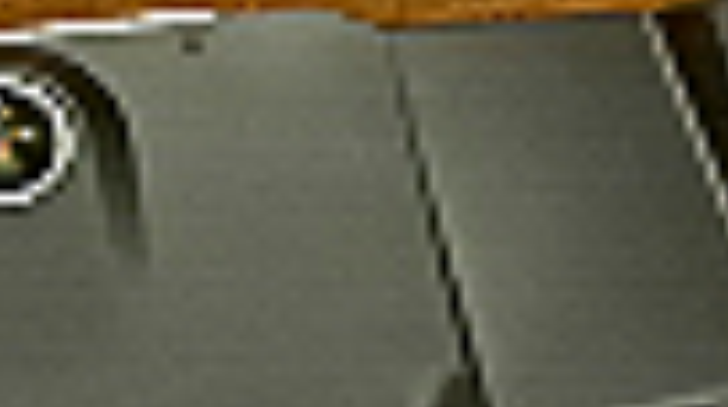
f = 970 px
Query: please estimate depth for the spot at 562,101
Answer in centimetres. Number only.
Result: 54.0
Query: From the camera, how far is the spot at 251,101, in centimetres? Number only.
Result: 46.4
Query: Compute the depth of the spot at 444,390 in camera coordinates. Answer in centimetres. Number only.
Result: 41.9
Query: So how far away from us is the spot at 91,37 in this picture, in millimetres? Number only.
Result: 462
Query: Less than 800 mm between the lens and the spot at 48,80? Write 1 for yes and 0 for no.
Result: 1
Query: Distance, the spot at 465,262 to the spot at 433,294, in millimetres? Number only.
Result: 50
